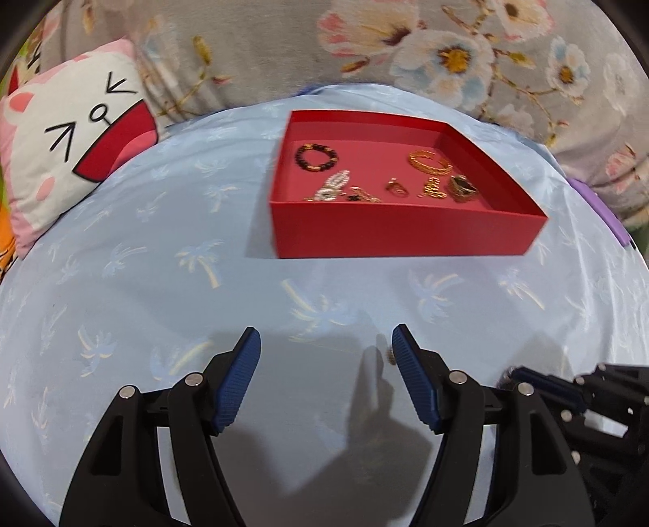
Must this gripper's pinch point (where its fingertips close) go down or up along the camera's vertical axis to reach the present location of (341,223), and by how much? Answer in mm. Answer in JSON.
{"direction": "up", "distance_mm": 60}

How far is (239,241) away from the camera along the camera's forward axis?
0.19 metres

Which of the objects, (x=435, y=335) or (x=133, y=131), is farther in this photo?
(x=133, y=131)

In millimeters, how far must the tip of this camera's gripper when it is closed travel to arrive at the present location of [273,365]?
35

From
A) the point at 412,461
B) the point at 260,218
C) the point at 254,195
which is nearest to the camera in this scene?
the point at 412,461

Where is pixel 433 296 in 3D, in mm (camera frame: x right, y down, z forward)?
(75, 23, 161)

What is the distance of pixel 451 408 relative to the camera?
6.4 cm

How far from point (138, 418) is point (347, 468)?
0.305 feet

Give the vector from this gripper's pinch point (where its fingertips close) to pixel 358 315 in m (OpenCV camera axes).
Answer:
(0.021, -0.003, 0.020)

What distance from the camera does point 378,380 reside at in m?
0.12

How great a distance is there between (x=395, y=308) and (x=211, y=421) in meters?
0.12

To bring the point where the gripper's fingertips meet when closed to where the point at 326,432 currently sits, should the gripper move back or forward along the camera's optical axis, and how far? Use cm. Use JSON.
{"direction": "back", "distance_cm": 2.9}

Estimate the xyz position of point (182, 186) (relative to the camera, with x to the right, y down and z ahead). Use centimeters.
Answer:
(-17.1, -9.2, 25.5)

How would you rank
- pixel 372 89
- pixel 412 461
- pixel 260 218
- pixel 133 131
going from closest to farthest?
pixel 412 461
pixel 260 218
pixel 133 131
pixel 372 89

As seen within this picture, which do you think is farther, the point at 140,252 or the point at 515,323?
the point at 140,252

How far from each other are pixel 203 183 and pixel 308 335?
0.737ft

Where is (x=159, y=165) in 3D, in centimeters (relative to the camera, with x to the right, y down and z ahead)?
(-24.2, -14.3, 28.6)

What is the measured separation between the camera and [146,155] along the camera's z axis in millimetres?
295

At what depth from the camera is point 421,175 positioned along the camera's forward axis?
0.28 meters

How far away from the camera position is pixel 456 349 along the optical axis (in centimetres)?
13.3

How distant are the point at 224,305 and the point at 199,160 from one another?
24.4cm

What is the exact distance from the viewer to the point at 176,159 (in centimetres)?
29.3

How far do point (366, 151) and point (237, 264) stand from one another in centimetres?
24.0

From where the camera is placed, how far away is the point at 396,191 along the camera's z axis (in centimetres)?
24.9

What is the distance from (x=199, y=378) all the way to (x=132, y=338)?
3.91 inches

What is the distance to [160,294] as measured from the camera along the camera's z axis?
0.499 feet

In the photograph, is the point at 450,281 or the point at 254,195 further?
the point at 254,195
